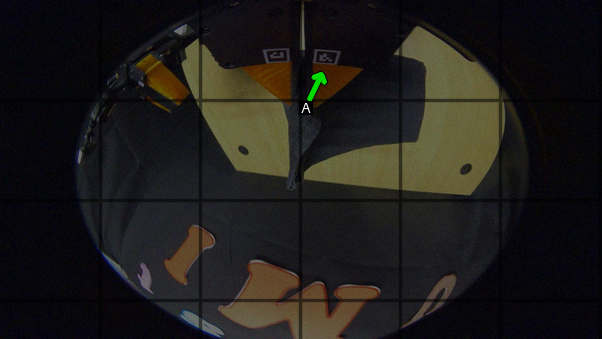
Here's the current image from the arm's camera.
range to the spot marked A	0.069 metres
